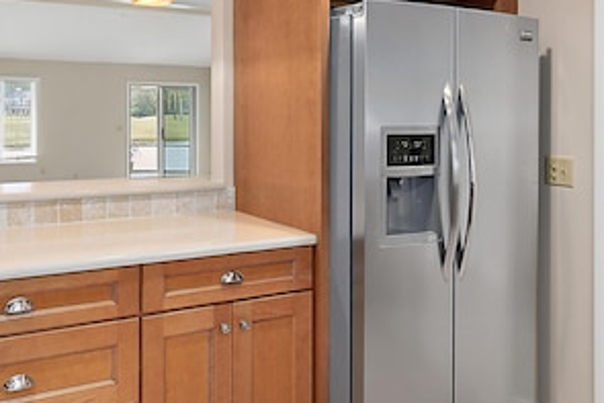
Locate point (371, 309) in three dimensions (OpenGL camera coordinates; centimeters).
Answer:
(22, -36, -234)

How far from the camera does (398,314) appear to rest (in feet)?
7.85

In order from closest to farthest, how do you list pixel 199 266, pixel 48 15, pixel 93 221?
pixel 199 266 < pixel 93 221 < pixel 48 15

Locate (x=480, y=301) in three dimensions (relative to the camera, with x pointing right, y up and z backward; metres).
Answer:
(0.65, -0.36, -2.59)

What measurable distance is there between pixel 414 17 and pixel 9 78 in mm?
6547

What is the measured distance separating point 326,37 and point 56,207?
4.14ft

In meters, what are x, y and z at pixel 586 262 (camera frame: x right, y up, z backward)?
(1.09, -0.22, -2.75)

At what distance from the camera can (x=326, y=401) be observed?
8.21 feet

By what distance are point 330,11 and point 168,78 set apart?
6756 millimetres

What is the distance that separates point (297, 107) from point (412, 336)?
3.02 ft

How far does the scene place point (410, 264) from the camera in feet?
7.86

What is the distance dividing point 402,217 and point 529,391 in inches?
37.7

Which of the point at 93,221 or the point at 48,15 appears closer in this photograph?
the point at 93,221

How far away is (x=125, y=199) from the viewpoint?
2665 mm

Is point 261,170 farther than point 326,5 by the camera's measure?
Yes

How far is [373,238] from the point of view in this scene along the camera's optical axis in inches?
91.0

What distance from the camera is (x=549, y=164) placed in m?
2.83

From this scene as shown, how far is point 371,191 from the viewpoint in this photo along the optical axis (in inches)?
90.0

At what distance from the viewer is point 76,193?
2530 millimetres

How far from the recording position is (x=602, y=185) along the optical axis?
8.72ft

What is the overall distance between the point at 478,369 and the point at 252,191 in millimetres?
1098

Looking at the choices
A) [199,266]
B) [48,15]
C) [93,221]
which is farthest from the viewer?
[48,15]

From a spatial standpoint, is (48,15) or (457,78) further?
(48,15)
